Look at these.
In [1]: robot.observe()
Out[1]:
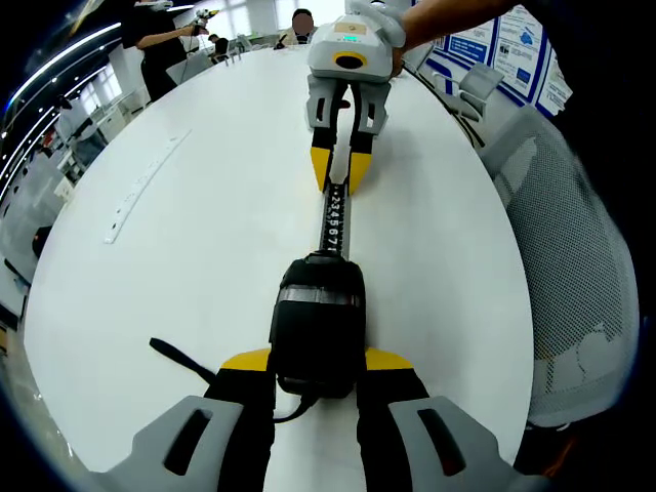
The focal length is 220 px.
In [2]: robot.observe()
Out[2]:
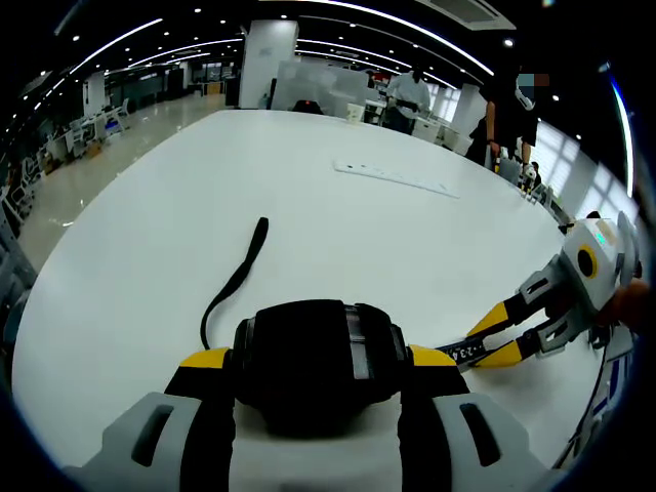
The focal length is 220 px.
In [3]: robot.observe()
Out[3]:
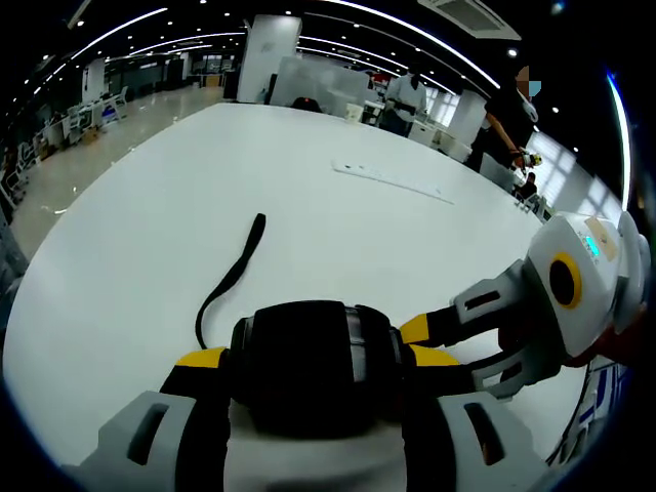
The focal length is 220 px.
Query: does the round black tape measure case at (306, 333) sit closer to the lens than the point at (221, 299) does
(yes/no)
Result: yes
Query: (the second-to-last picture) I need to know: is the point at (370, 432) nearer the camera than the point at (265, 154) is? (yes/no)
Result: yes
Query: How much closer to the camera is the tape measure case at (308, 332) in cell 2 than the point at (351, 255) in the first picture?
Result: 13.1 cm
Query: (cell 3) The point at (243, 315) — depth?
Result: 16.2 cm
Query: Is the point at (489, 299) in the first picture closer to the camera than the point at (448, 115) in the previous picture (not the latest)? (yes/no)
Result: yes
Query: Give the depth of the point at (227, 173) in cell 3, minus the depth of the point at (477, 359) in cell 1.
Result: 15.5 cm
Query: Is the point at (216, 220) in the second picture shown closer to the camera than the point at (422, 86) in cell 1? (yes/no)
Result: yes
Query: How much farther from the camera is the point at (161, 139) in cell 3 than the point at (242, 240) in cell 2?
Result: 15.5 cm
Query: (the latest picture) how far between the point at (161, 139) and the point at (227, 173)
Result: 30.9 cm
